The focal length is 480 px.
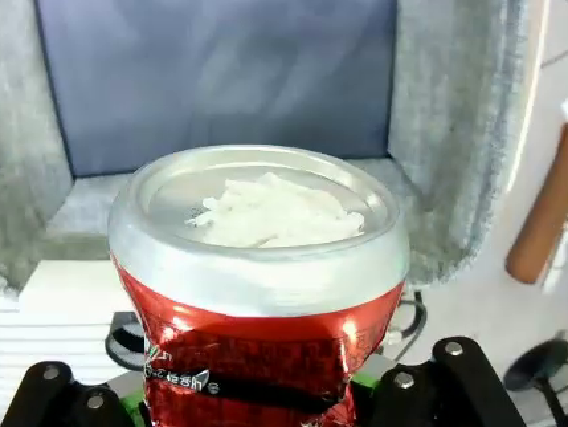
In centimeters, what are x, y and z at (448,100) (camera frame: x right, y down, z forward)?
(9.8, -6.6, 27.1)

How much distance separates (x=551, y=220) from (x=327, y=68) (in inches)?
58.46

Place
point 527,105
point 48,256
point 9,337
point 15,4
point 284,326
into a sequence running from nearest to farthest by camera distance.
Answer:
1. point 284,326
2. point 15,4
3. point 48,256
4. point 527,105
5. point 9,337

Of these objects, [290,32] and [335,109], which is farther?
[335,109]

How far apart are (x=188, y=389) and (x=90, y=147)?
0.24m

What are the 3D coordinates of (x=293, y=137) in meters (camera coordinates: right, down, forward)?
(0.006, -0.049, 0.311)

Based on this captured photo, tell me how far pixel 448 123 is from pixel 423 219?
0.06 meters

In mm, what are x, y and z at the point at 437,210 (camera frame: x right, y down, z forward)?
(97, -2, 294)

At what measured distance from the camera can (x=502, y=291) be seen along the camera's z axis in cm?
165.8

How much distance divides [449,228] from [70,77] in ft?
0.81

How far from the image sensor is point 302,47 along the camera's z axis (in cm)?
27.8

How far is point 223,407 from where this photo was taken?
9.1 cm

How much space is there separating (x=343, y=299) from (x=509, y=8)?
0.545ft

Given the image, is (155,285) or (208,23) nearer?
(155,285)

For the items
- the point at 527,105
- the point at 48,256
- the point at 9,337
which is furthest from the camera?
the point at 9,337

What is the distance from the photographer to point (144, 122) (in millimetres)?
294

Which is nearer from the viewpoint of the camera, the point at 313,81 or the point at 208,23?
the point at 208,23

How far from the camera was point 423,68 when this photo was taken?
0.28 meters

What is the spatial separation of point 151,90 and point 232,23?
6.5 centimetres

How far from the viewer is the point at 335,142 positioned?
12.46 inches

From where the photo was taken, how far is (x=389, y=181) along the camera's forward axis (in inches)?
12.45

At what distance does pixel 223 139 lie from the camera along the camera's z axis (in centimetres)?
30.6

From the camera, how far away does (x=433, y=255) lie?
27.5 cm
